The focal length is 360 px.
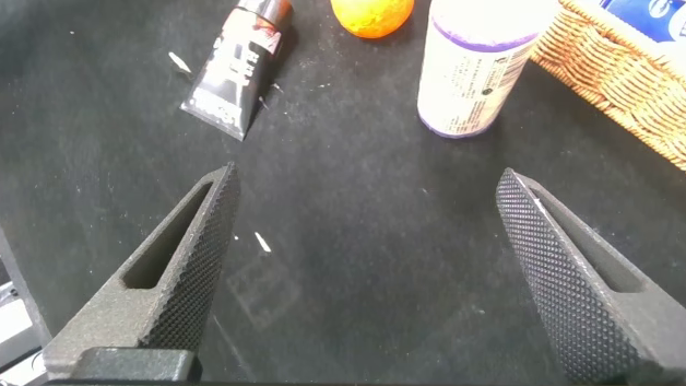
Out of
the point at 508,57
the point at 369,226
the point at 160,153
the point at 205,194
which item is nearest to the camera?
the point at 205,194

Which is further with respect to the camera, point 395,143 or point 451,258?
point 395,143

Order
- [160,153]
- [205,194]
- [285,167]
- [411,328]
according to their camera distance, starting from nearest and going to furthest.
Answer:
[205,194], [411,328], [285,167], [160,153]

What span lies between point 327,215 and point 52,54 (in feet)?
1.189

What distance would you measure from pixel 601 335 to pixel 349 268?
0.678 ft

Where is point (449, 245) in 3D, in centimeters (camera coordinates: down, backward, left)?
(3.9, -26.3, -7.9)

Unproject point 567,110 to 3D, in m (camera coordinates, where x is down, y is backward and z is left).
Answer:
(-0.065, -0.279, -0.177)

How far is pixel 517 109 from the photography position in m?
0.286

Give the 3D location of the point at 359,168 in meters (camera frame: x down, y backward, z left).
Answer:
(-0.020, -0.292, -0.014)

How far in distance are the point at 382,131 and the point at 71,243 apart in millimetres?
297

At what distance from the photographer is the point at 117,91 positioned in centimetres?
35.6

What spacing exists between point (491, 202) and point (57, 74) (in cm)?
45.0

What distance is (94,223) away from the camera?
318 mm

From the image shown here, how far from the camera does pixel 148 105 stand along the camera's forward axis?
345 millimetres

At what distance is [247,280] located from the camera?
0.280 meters

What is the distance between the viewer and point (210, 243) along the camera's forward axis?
0.103m

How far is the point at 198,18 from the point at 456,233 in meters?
0.332

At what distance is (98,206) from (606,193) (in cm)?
42.2

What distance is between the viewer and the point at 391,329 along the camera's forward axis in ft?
0.828

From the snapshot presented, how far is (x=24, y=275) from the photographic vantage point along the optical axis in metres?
0.318

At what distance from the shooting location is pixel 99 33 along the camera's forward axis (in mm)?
382

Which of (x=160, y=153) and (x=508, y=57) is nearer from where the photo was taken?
(x=508, y=57)

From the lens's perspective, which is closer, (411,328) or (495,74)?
(495,74)
